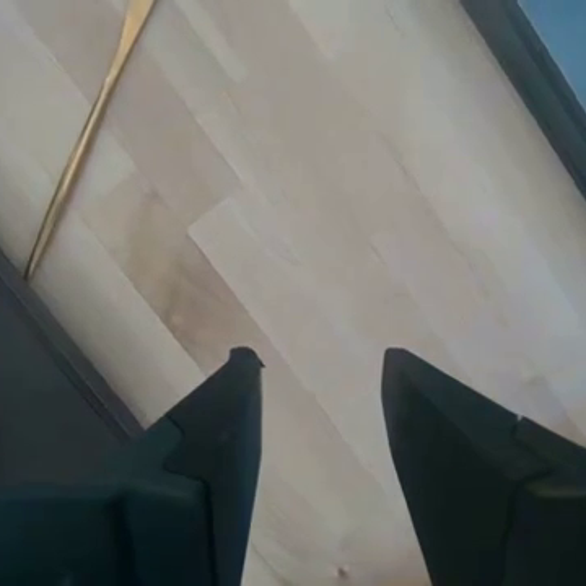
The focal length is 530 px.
Q1. With respect to the gripper, is the gold spoon at (48, 228) located on the left or on the right? Reply in plain English.
A1. The side of the gripper that the gold spoon at (48, 228) is on is the left.

Q2. Ignoring left-right and up-down, how far ahead of the fingers along the gripper's axis is the gold spoon at (48, 228)? Reply in plain English.
A2. In the pointing direction, the distance still to close between the jaws and the gold spoon at (48, 228) is 219 mm.

